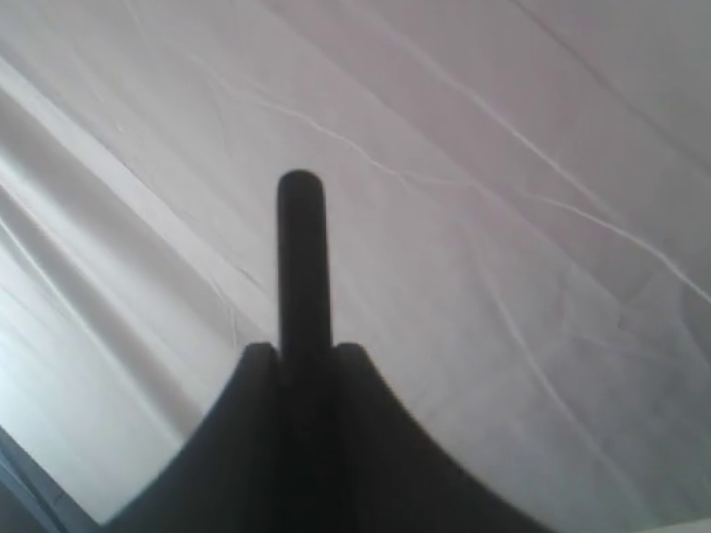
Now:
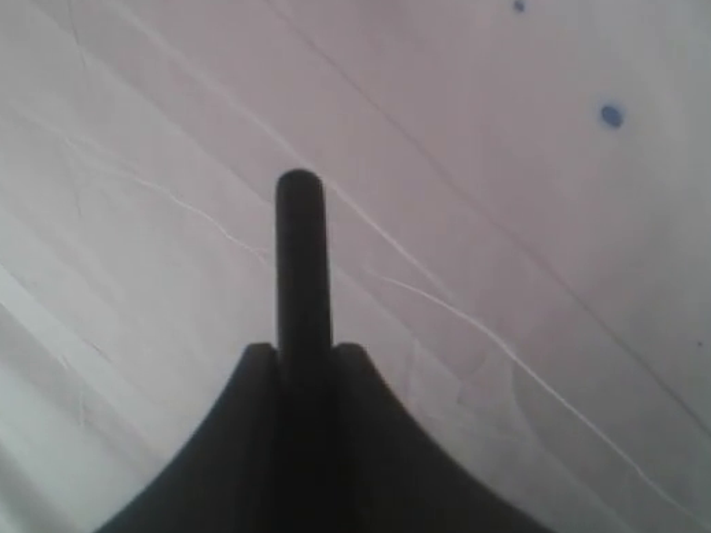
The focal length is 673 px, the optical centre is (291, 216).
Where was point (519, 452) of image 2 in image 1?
[686, 377]
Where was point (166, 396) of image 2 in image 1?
hidden
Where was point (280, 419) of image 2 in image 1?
on the gripper
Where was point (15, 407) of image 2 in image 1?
[174, 327]
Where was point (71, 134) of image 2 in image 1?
[219, 67]
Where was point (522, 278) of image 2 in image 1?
[697, 193]
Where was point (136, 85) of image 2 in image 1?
[280, 12]
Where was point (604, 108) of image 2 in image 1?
out of view
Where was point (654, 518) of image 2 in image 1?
out of view
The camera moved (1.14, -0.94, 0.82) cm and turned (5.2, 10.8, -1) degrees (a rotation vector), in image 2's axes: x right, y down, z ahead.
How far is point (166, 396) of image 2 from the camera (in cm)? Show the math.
In image 1: hidden, so can't triangulate
Depth by eye ≈ 60.0 cm
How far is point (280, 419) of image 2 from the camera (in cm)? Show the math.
In image 1: it moves with the camera, so can't triangulate
Depth by eye ≈ 10.2 cm
